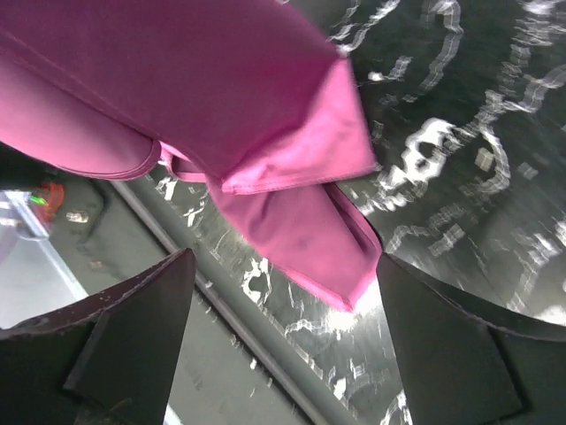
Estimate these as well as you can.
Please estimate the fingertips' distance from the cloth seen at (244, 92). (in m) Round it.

0.09 metres.

